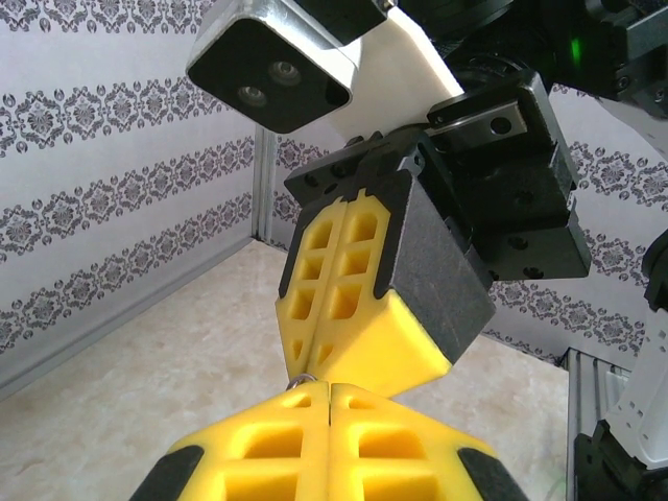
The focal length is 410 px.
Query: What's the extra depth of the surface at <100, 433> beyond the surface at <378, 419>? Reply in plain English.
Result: The camera's distance to the surface at <100, 433> is greater than its distance to the surface at <378, 419> by 45.5 centimeters.
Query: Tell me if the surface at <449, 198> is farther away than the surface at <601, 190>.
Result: nope
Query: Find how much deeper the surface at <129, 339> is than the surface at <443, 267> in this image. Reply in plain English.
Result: The difference in camera distance, the surface at <129, 339> minus the surface at <443, 267>, is 54.9 centimeters.
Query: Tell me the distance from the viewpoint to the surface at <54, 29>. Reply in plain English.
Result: The surface at <54, 29> lies at roughly 49.8 centimeters from the camera.
